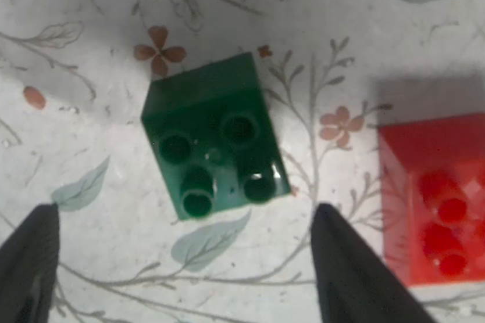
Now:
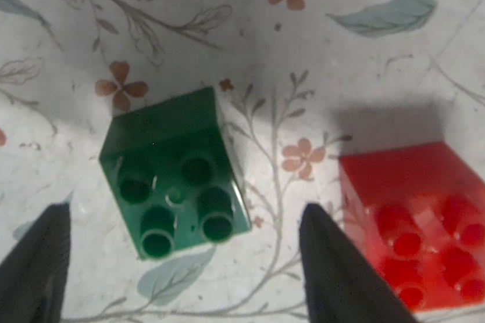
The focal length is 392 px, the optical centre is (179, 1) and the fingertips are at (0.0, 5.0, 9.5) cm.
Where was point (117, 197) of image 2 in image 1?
[158, 157]
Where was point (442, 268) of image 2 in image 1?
out of view
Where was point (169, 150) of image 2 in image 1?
[208, 113]
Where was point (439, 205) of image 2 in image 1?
[484, 175]
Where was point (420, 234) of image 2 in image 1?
[465, 201]
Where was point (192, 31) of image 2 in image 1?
out of view
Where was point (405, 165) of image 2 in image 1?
[447, 135]
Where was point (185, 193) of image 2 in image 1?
[225, 155]
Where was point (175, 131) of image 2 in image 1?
[213, 95]
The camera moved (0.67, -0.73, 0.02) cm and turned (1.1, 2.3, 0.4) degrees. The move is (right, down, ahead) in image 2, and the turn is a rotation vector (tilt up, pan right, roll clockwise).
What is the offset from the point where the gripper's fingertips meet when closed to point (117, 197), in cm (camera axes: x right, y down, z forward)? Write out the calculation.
Match in image 1: (158, 157)
Lens distortion: small, but non-square pixels can throw off triangulation
Estimated depth ≈ 9.7 cm
Right of the camera ≈ -1.5 cm
Down from the camera ≈ 4.5 cm
From the fingertips = (right, down, depth) - fingertips = (-1.5, 4.5, 9.7) - (0.0, 5.0, 9.5) = (-1.5, -0.5, 0.2) cm
Would the fingertips close on that exact spot? yes
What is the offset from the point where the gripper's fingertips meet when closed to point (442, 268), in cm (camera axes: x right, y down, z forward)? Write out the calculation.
Match in image 1: out of view, so can't triangulate
Estimated depth ≈ 10.4 cm
Right of the camera ≈ 7.0 cm
Down from the camera ≈ 6.6 cm
From the fingertips = (right, down, depth) - fingertips = (7.0, 6.6, 10.4) - (0.0, 5.0, 9.5) = (7.0, 1.6, 0.9) cm
Would the fingertips close on that exact spot? no
